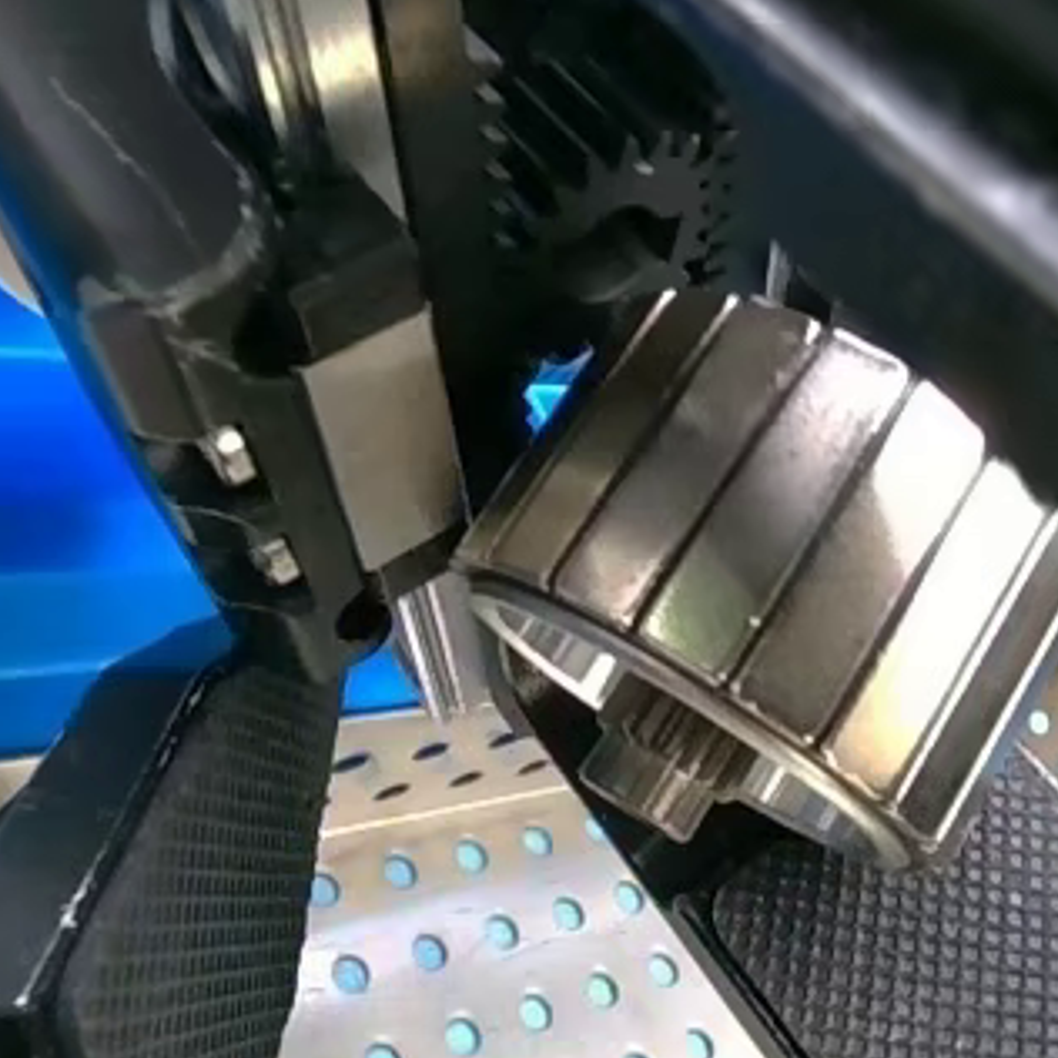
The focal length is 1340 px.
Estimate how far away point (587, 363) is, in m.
0.080
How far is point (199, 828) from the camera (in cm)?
7.2
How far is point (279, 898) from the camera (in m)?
0.082
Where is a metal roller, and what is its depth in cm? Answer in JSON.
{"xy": [761, 547], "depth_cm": 7.2}
